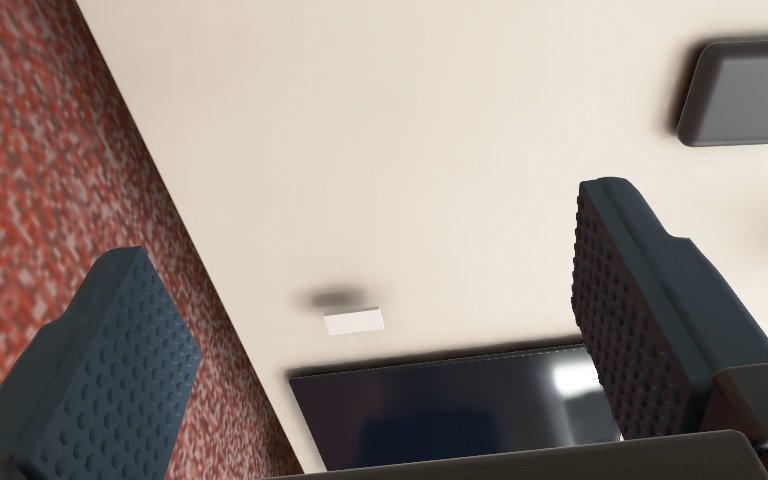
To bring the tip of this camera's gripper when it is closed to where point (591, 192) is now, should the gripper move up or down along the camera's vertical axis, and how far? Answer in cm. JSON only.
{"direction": "up", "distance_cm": 1.8}

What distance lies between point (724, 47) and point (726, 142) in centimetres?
5.7

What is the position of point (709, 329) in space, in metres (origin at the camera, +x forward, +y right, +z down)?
(0.080, 0.047, 0.013)

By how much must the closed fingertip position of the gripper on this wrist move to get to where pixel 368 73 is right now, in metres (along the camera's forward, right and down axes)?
(0.179, -0.005, -0.102)

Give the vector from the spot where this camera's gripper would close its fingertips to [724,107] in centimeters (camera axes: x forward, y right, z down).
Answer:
(17.6, 19.1, -8.2)

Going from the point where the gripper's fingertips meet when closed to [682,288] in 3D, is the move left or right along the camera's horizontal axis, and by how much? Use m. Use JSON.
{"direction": "right", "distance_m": 0.050}

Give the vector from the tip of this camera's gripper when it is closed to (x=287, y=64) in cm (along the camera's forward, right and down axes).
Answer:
(17.6, -5.0, -10.5)

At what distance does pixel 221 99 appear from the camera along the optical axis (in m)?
0.32

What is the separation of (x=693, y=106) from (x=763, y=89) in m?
0.03

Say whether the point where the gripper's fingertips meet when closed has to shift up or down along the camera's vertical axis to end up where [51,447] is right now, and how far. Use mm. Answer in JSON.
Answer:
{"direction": "down", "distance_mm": 24}

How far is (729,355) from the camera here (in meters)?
0.08

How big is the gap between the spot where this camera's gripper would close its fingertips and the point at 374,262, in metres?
0.27

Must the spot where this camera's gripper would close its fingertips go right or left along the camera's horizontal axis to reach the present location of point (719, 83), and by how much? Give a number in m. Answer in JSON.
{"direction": "right", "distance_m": 0.183}

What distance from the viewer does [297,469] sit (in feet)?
2.46

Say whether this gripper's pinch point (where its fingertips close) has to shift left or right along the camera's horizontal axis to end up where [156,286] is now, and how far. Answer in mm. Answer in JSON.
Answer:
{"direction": "left", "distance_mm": 48}

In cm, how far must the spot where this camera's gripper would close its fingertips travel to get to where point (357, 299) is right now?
29.0

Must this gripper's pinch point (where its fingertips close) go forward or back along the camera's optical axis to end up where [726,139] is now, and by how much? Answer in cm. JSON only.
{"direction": "forward", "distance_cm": 18.8}

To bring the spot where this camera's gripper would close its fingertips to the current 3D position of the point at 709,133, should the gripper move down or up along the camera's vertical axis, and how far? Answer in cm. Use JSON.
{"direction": "up", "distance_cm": 6.9}

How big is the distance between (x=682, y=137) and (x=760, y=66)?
5.1 centimetres

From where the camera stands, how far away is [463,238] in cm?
38.4
